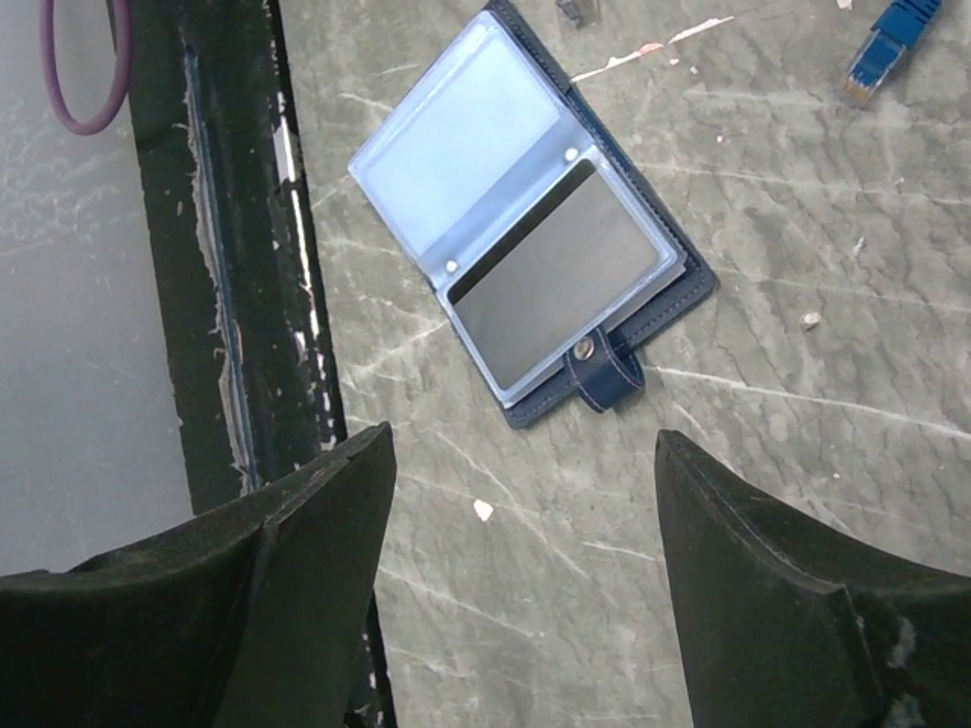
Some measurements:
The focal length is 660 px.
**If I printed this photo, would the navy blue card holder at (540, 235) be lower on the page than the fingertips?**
no

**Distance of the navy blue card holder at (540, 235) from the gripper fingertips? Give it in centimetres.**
13.6

